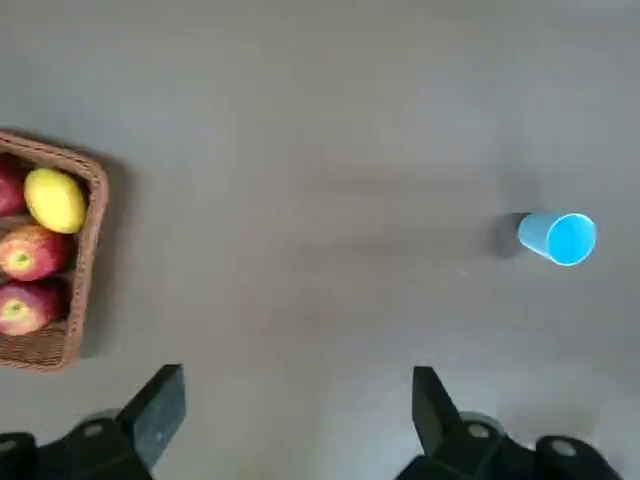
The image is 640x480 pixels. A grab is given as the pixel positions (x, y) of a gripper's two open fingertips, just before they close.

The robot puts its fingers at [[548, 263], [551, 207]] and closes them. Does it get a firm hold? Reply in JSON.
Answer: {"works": true}

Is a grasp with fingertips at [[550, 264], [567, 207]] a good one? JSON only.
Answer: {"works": true}

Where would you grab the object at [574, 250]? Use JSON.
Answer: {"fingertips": [[542, 262], [564, 206]]}

